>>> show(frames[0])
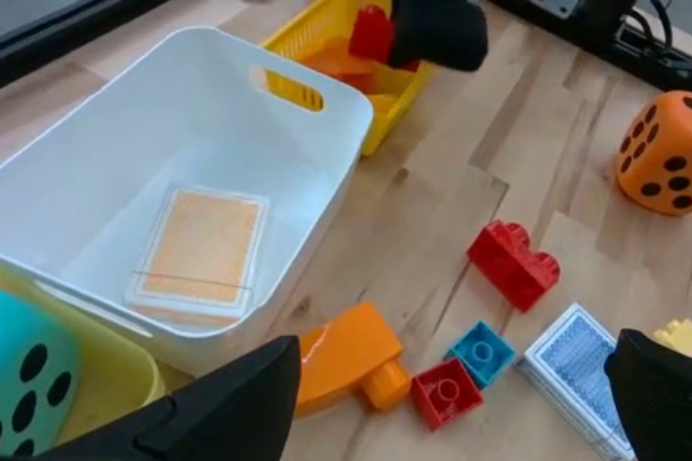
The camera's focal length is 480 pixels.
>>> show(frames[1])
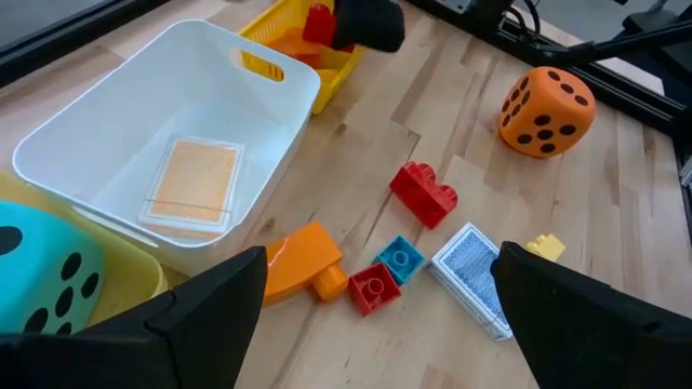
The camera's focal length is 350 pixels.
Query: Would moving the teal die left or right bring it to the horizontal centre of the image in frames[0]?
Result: right
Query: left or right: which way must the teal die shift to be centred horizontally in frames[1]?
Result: right
